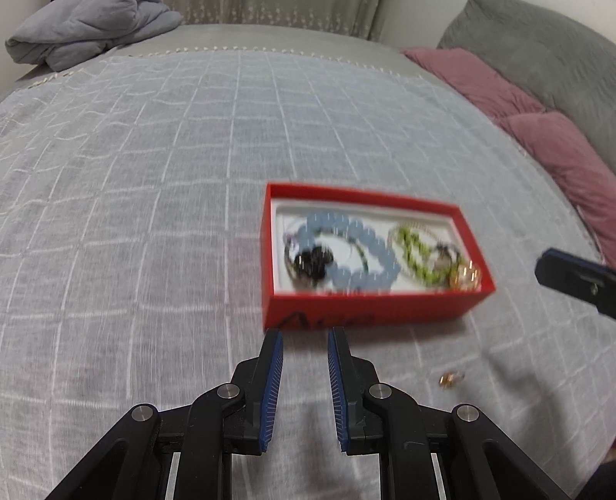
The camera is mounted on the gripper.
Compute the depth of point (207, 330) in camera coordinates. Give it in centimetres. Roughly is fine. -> 18 centimetres
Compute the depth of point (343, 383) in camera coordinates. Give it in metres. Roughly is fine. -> 0.08 metres
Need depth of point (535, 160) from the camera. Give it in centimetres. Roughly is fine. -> 53 centimetres
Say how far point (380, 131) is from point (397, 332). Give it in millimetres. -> 314 millimetres
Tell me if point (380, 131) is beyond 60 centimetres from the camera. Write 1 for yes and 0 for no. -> 0
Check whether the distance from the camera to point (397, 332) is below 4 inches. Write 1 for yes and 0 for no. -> 0
